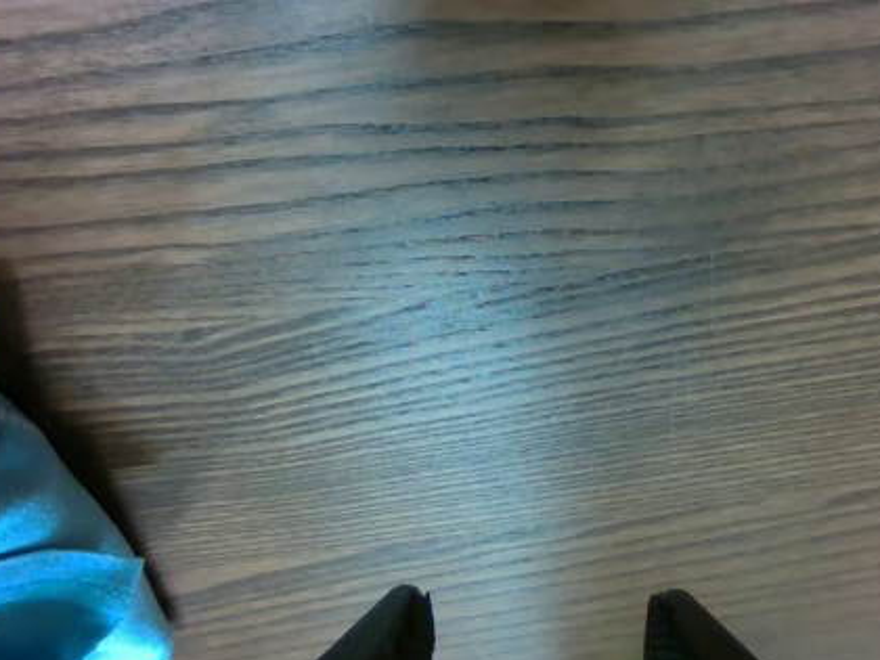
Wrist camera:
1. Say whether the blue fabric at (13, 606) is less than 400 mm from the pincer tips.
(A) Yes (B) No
(A)
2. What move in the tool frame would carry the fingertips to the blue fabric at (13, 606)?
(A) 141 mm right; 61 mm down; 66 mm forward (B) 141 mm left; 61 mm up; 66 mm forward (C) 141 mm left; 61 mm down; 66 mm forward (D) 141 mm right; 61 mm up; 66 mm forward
(C)
